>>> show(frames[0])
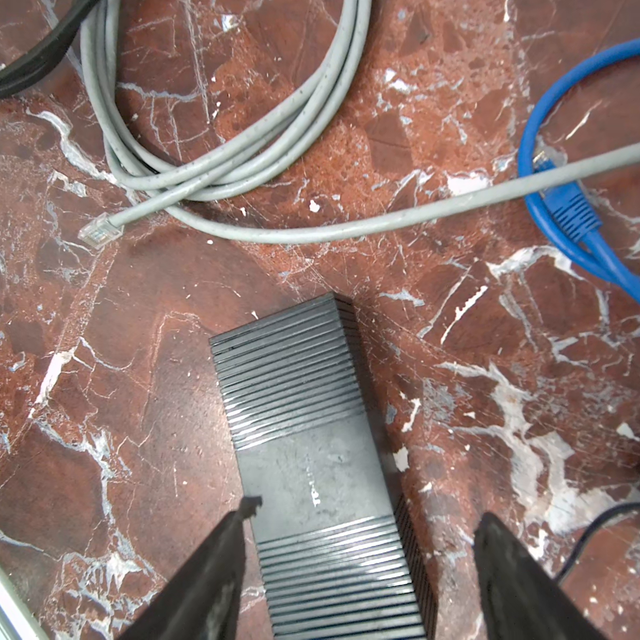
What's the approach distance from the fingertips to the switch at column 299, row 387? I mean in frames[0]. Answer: 0.068 m or so.
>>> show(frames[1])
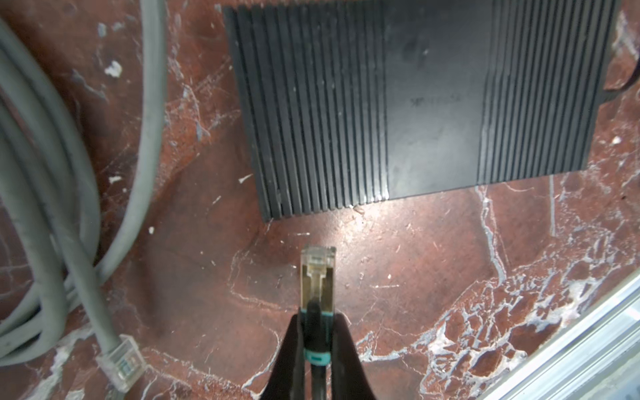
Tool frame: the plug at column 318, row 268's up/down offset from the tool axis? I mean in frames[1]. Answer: About 0.029 m up.
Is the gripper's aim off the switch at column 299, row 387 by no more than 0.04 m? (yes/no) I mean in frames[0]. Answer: Yes
